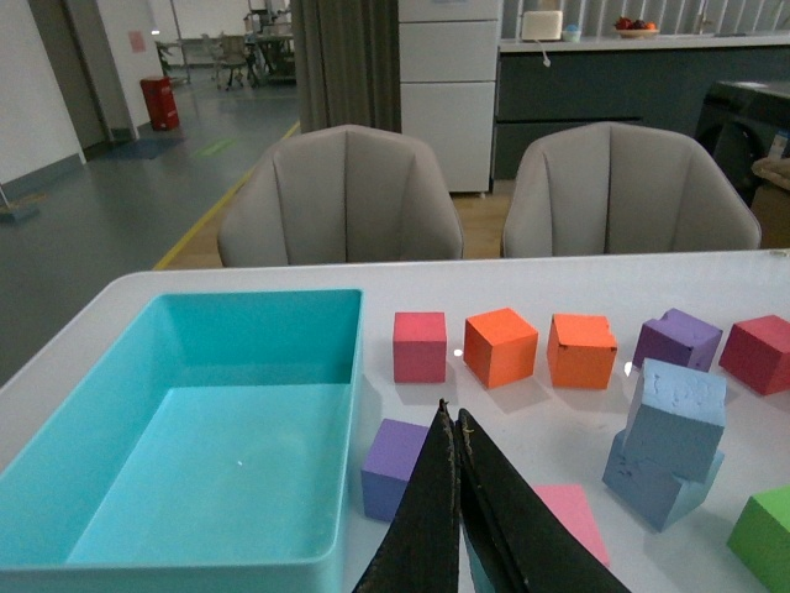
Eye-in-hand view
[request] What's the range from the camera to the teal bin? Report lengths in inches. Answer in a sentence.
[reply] From where the picture was taken, the teal bin is about 19 inches away.
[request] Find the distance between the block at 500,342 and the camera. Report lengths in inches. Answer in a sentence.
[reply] In camera coordinates, the block at 500,342 has a depth of 21 inches.
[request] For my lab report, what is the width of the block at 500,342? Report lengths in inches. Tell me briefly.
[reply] For the block at 500,342, the width is 4 inches.
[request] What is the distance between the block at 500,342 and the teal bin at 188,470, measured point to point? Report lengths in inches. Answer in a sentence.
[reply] The segment joining the block at 500,342 and the teal bin at 188,470 has a length of 13 inches.
